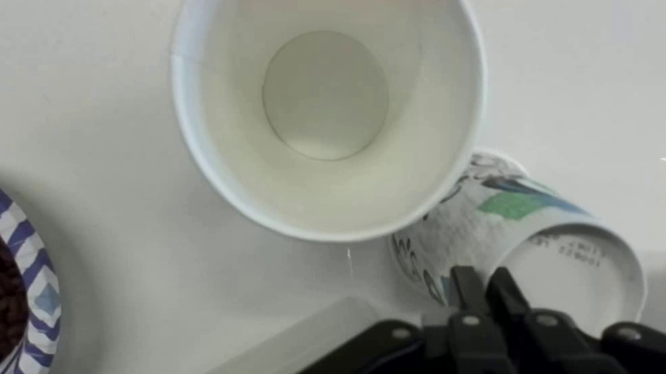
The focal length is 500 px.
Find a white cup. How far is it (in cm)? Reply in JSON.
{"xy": [331, 86], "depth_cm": 24.5}
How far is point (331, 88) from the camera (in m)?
0.245
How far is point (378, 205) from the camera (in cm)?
17.2
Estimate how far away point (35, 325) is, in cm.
22.2
